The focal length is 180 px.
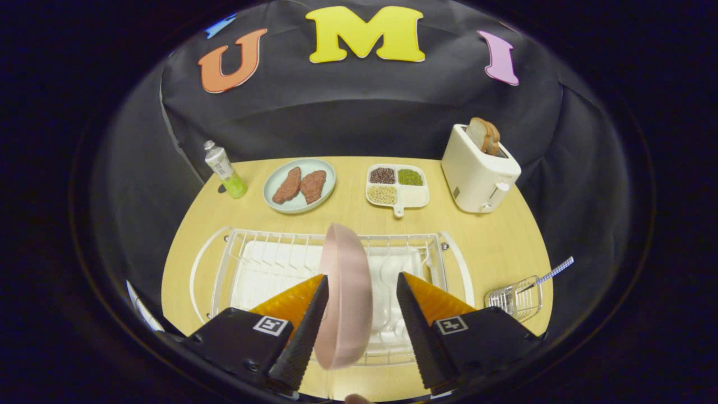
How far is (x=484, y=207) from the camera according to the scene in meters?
0.37

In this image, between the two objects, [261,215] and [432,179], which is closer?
[261,215]

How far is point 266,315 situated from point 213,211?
1.889 feet

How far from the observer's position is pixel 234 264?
317 mm

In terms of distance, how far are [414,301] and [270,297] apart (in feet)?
1.00

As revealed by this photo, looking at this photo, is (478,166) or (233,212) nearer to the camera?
(478,166)

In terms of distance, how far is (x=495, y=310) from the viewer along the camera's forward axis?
0.06m

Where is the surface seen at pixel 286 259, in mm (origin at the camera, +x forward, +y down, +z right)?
(327, 123, -156)

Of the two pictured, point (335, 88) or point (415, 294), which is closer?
point (415, 294)

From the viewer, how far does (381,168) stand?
522 millimetres

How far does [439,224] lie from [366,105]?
45.9cm

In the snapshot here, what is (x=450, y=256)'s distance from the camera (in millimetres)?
339

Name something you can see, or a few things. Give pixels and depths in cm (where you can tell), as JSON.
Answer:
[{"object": "spoon", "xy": [552, 274]}, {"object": "small wire basket", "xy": [513, 297]}, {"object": "small bottle", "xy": [224, 169], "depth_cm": 36.5}, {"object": "pink plate", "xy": [345, 297]}, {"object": "white wire dish rack", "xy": [247, 247]}]

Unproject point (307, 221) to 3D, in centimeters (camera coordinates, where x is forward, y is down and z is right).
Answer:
(40.8, 4.2, -13.4)

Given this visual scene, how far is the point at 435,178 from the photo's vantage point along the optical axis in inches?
19.57

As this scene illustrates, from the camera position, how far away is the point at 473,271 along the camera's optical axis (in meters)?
0.31

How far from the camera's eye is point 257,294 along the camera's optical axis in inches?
10.66

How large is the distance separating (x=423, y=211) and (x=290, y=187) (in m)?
0.36
